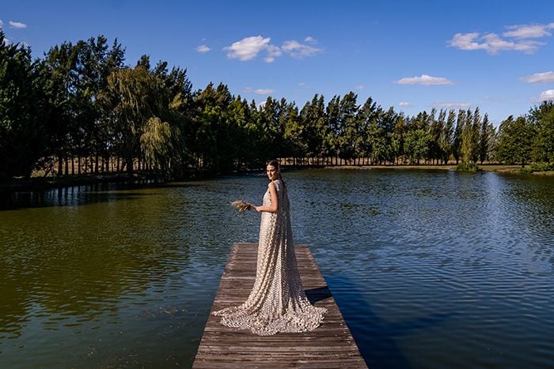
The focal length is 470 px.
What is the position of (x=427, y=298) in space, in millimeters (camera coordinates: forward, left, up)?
(12039, -3871, -2926)

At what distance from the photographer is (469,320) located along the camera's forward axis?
34.5 ft

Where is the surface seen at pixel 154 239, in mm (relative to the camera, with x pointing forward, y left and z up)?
(19578, 5106, -2280)

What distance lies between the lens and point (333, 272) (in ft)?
47.4

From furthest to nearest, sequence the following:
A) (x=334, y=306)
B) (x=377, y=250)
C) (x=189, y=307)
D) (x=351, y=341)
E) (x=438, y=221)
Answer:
(x=438, y=221)
(x=377, y=250)
(x=189, y=307)
(x=334, y=306)
(x=351, y=341)

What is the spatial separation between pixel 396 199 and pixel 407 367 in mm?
29055

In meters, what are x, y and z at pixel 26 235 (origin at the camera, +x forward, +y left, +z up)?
(20.09, 10.74, -2.17)

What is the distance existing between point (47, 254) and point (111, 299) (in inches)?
249

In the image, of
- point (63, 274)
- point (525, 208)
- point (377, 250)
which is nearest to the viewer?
point (63, 274)

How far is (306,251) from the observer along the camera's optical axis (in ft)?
46.4

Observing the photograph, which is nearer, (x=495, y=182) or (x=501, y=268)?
(x=501, y=268)

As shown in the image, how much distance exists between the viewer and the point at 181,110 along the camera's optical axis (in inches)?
2621

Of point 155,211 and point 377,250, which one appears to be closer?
point 377,250

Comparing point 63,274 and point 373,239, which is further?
point 373,239

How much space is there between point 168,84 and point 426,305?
63.3m

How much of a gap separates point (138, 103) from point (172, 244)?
32500mm

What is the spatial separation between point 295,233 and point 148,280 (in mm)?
9108

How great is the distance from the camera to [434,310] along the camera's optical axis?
36.4 ft

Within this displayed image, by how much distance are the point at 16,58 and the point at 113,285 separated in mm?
29806

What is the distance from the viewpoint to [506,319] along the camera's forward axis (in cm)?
1059

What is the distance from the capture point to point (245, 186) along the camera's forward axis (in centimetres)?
4922

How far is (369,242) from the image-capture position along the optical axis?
63.4ft

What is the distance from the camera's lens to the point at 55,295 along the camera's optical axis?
12.1 metres
